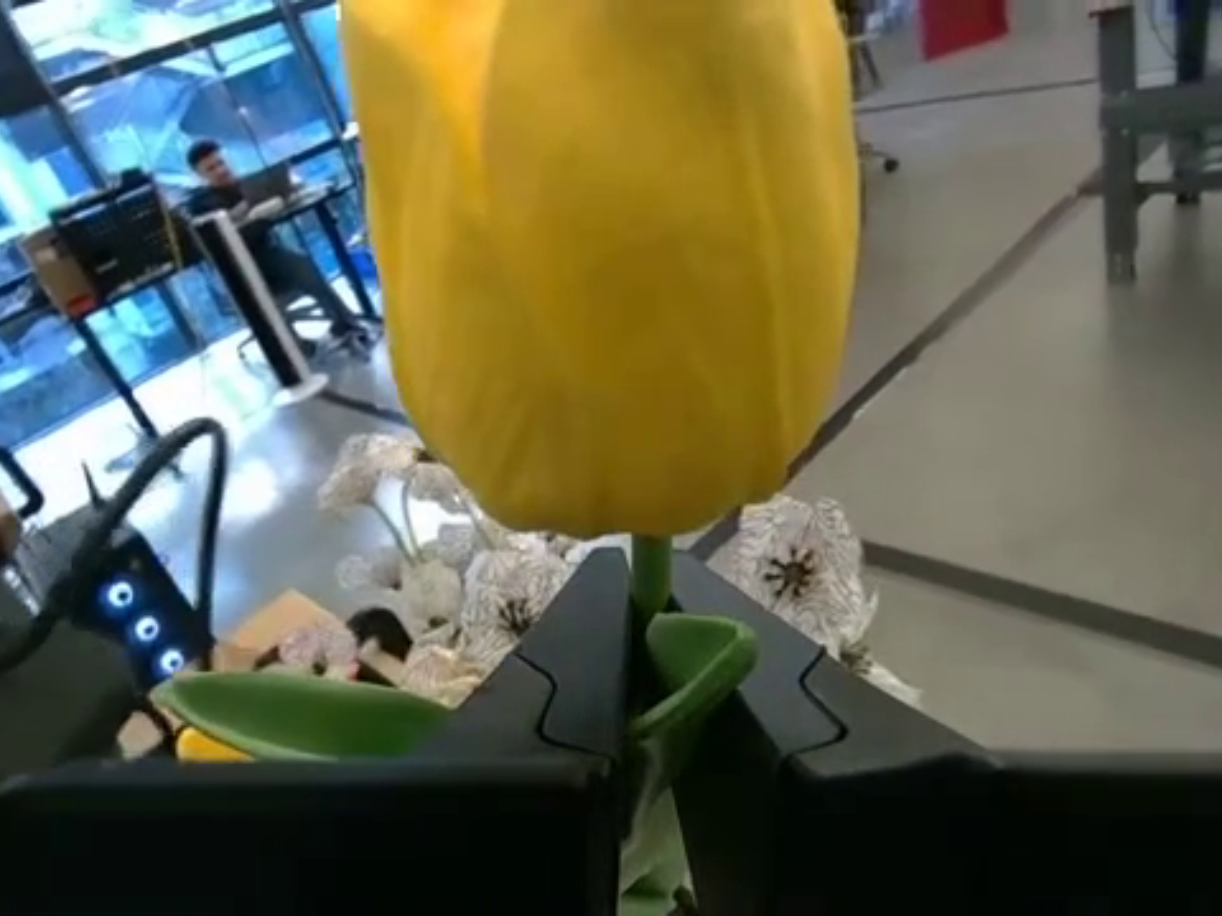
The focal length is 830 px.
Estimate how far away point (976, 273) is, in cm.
287.9
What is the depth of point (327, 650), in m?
0.73
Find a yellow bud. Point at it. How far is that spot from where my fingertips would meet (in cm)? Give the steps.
Where the fingertips would meet: at (656, 589), depth ~ 10.9 cm
Yellow bud: at (607, 242), depth ~ 7.0 cm
Forward = object depth - fingertip depth = 7.0 - 10.9 = -3.9 cm
Right of the fingertips ~ -0.8 cm
Down from the fingertips ~ -3.6 cm
Straight-line distance = sqrt(forward**2 + right**2 + down**2) = sqrt((-3.9)**2 + (-0.8)**2 + (-3.6)**2) = 5.4 cm
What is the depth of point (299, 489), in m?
3.24
